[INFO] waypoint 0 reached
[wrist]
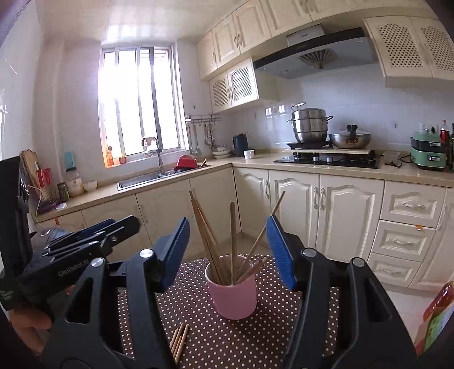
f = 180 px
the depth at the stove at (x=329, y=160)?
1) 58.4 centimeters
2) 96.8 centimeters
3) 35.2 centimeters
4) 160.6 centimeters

2)

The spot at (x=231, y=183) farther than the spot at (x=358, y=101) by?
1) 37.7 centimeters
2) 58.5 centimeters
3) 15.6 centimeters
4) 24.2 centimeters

2)

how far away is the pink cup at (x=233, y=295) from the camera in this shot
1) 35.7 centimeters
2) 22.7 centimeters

2)

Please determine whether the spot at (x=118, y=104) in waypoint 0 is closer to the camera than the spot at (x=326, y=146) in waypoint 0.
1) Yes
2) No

2)

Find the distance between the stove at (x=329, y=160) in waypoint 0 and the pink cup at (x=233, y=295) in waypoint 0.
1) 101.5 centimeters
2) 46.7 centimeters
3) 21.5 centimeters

1)

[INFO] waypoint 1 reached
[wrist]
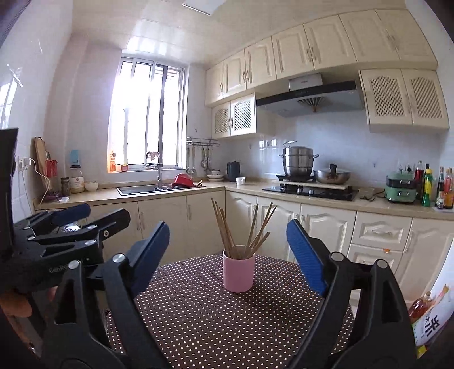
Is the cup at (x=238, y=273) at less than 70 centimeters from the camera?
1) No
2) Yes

2)

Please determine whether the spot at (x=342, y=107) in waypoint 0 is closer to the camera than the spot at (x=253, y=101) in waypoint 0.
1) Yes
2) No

1)

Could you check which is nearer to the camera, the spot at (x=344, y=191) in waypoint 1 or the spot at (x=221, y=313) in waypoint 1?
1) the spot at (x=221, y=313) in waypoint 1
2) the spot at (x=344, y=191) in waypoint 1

1)

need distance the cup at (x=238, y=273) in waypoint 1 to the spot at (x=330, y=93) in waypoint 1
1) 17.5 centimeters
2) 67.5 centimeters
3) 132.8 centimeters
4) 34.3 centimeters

3)

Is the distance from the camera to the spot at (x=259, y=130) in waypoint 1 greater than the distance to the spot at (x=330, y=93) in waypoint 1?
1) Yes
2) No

1)

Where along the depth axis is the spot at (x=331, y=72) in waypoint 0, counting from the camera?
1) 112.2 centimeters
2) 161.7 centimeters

1)

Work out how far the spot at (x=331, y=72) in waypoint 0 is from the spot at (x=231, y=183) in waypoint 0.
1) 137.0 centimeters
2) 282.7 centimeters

1)

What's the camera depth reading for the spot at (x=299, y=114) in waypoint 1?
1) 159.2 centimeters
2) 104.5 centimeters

1)

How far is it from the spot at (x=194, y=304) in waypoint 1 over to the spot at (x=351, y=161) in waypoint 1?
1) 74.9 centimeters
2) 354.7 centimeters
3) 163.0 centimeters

3)

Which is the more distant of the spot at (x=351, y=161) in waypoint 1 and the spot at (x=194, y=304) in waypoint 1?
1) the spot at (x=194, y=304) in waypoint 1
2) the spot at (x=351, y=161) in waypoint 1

2)

